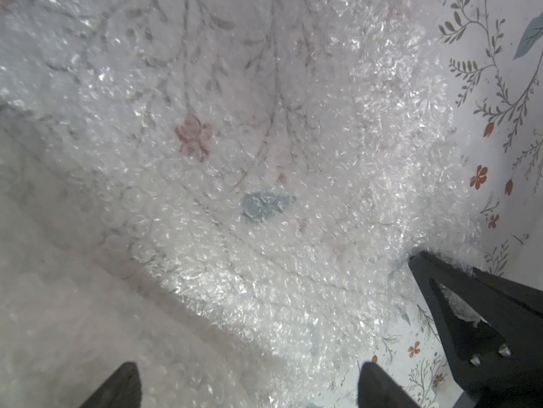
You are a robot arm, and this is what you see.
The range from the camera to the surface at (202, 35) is 124 mm.
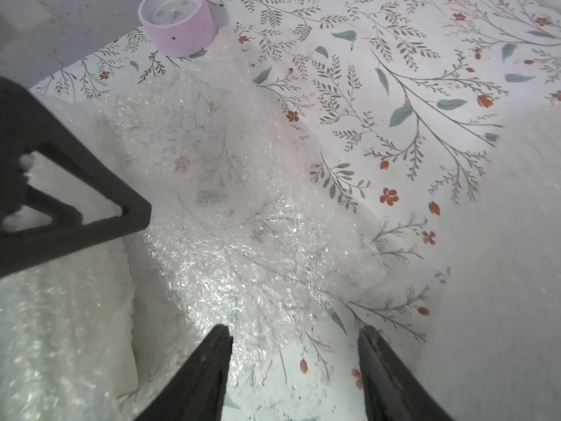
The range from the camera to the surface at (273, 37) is 302 mm.
